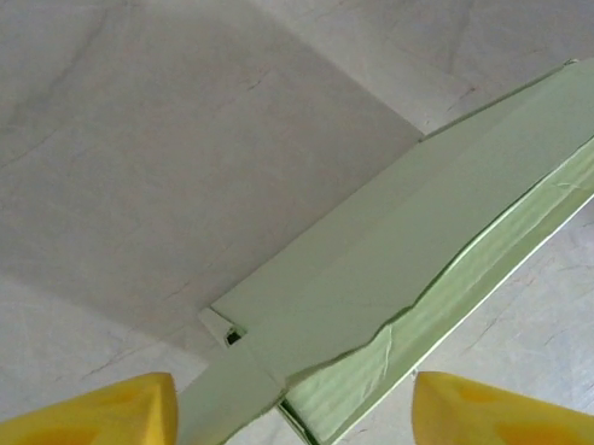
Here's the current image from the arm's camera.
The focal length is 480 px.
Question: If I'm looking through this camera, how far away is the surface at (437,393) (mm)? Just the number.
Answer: 79

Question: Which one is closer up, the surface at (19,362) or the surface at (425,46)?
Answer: surface at (19,362)

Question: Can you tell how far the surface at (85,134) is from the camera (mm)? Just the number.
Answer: 212

